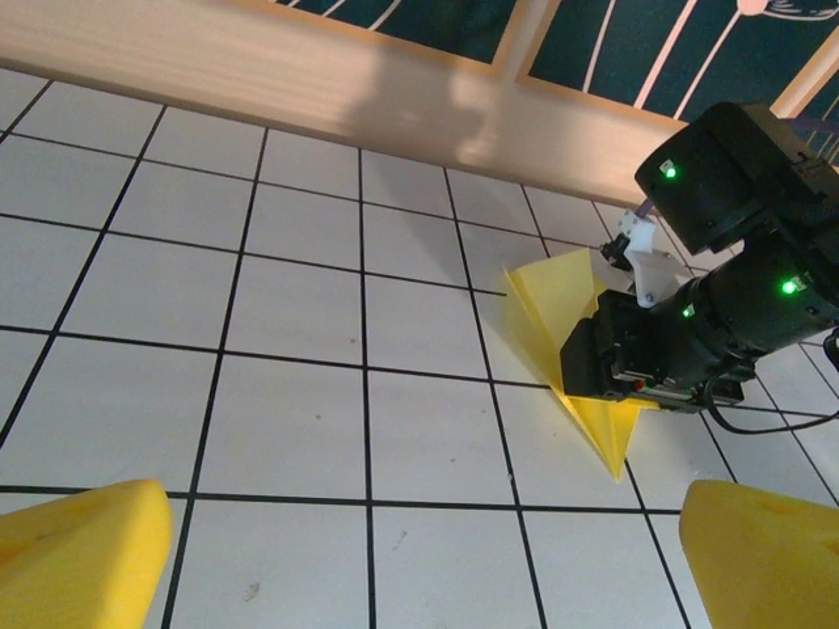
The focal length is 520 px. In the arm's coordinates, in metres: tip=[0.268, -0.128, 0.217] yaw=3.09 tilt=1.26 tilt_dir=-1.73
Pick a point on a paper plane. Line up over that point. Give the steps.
Paper plane: pixel (551, 296)
Where the gripper would land: below the picture
Offset right in the picture ≈ 0.176 m
Offset up in the picture ≈ 0.288 m
Picture right, in the arm's axes = (cos(yaw), sin(yaw)) = (cos(3.09), sin(3.09)) = (-0.999, 0.052)
Picture up, in the arm's axes = (-sin(yaw), cos(yaw)) = (-0.052, -0.999)
Move = offset right × picture right + offset up × picture up = 0.176 × (-0.999, 0.052) + 0.288 × (-0.052, -0.999) = (-0.191, -0.279) m
Goal = tip + move = (0.268, -0.128) + (-0.191, -0.279) = (0.077, -0.407) m
Distance to move = √((-0.191)² + (-0.279)²) = 0.338 m
Lined up already (within 0.02 m)? 0.338 ≥ 0.02, so no
